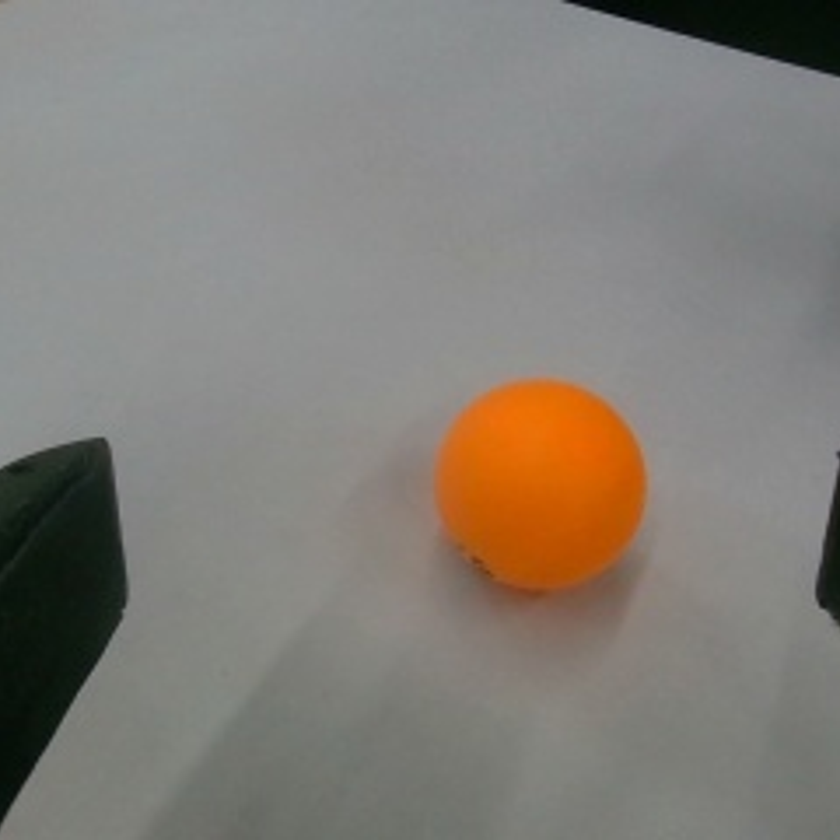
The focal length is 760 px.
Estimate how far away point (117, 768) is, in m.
0.12
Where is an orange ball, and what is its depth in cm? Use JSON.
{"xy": [544, 481], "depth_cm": 13.1}
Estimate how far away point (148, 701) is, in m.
0.13
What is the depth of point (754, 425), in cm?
19.4
